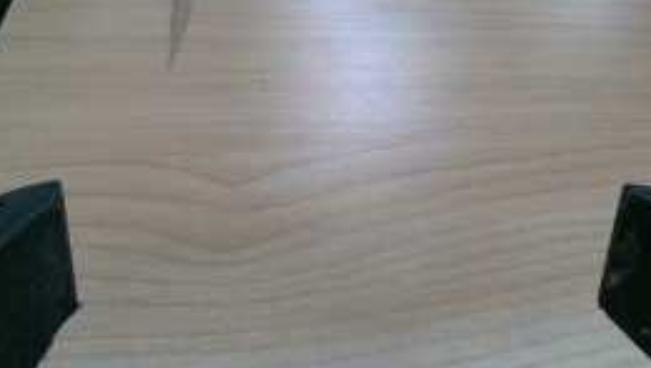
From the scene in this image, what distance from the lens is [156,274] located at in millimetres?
161

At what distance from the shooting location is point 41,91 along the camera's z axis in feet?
0.71

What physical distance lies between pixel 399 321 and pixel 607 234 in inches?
3.15

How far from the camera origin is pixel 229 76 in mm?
233

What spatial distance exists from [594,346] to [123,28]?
0.23 metres

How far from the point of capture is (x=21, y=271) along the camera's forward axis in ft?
0.24

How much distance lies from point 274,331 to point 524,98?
0.15 m

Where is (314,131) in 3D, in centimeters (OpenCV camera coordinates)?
(-0.5, -2.0, 21.2)

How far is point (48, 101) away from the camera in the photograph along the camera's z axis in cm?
21.3

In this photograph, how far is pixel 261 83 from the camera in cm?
23.1

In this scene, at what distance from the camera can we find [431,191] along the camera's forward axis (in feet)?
0.64

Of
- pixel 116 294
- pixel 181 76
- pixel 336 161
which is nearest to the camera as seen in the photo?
pixel 116 294

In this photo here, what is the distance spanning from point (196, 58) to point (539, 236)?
158 millimetres

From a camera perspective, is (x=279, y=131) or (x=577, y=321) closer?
(x=577, y=321)

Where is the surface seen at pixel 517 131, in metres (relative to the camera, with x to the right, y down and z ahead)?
(0.074, -0.021, 0.220)

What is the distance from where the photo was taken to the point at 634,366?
0.502 feet

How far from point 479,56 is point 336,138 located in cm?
9.1

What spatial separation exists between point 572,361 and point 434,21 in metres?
0.18

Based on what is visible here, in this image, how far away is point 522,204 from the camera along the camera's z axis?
0.632ft

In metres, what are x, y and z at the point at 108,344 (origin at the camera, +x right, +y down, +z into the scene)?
(-0.060, 0.044, 0.144)

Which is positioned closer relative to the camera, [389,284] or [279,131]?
[389,284]

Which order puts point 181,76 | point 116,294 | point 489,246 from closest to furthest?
point 116,294 < point 489,246 < point 181,76
